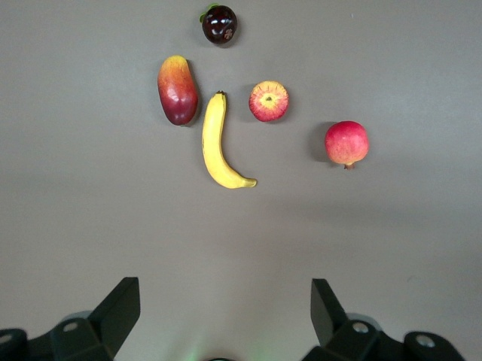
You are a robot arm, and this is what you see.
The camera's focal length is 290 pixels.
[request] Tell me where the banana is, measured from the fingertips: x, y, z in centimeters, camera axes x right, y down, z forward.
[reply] (-3.4, -8.9, 39.2)
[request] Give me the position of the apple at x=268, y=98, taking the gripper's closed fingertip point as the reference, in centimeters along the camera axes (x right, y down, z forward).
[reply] (5.3, -20.7, 33.0)
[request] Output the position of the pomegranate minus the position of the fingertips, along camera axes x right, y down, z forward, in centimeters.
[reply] (18.8, -12.9, 33.2)
